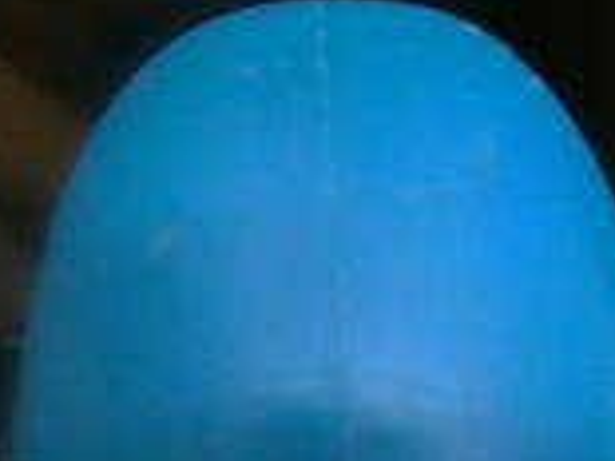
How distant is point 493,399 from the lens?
0.07 meters

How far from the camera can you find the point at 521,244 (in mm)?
74

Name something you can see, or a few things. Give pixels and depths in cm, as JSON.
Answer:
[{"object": "blue bottle", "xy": [351, 339], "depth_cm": 6.8}]

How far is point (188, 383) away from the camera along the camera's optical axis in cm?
6.8

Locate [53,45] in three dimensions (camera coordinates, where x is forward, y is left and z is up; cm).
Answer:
(14.5, 4.3, 3.1)

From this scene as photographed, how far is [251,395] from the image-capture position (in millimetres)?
67

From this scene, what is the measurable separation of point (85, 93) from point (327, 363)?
0.355 ft

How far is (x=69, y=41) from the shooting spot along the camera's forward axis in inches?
6.09

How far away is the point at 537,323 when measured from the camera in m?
0.07

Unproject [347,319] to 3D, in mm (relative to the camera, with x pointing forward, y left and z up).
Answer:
(69, -3, -7)

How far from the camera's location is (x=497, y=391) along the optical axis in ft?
0.23

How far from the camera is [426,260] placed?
7.1 cm

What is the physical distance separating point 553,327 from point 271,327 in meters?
0.02
